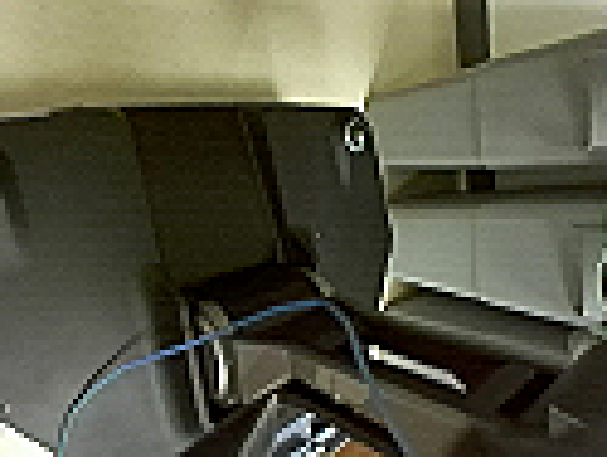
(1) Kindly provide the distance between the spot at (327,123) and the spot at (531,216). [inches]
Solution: ~17.7 in
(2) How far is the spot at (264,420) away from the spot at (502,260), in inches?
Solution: ~34.7 in
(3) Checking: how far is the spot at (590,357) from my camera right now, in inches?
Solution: ~9.6 in
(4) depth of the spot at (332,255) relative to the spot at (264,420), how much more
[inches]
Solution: ~23.5 in
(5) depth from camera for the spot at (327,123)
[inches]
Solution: ~29.0 in
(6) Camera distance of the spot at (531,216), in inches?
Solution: ~33.1 in
